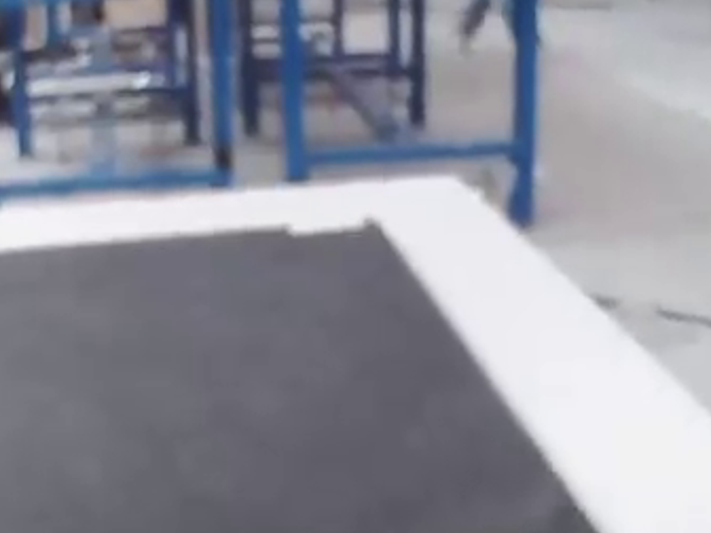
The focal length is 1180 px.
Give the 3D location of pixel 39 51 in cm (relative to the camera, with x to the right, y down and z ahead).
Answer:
(-119.5, -81.5, 423.2)

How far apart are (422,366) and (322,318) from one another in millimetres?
112

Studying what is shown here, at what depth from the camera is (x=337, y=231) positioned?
3.376 ft

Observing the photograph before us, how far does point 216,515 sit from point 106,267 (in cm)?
41.7

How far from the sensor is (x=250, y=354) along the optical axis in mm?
771

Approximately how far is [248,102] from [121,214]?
10.717ft

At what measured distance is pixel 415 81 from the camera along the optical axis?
15.210 feet

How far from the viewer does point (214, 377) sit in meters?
0.735

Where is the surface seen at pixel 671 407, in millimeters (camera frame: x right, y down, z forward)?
(192, 85, 681)

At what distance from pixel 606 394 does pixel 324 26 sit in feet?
17.057

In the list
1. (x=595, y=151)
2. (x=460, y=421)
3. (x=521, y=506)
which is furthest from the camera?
(x=595, y=151)

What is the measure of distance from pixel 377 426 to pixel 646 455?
0.155 m

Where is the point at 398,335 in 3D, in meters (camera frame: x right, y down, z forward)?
(0.029, 0.047, 0.796)

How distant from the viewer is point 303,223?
105.8cm

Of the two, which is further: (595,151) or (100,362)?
(595,151)

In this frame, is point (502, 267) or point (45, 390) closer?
point (45, 390)

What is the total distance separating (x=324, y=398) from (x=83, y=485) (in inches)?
6.59

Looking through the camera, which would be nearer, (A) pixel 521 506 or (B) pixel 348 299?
(A) pixel 521 506

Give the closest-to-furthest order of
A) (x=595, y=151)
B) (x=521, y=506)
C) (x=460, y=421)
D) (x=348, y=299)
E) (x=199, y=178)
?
(x=521, y=506), (x=460, y=421), (x=348, y=299), (x=199, y=178), (x=595, y=151)

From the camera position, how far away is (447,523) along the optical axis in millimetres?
562

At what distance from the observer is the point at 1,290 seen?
89.7 cm

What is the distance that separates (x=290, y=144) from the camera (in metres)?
3.456

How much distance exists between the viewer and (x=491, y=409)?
2.244 feet
